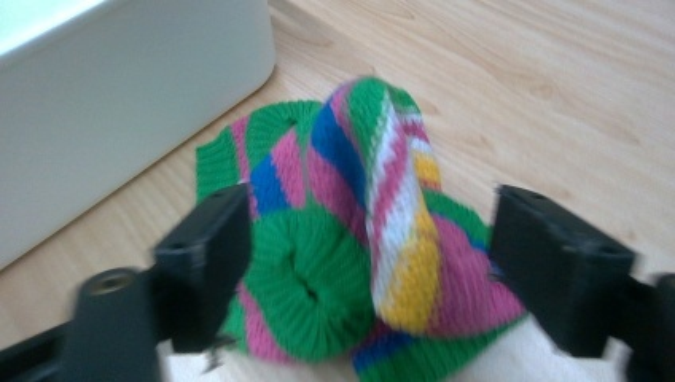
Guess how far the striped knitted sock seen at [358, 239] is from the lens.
137 millimeters.
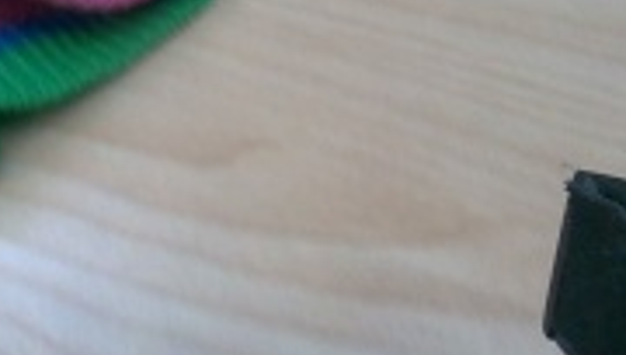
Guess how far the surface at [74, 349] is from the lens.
138 millimeters.
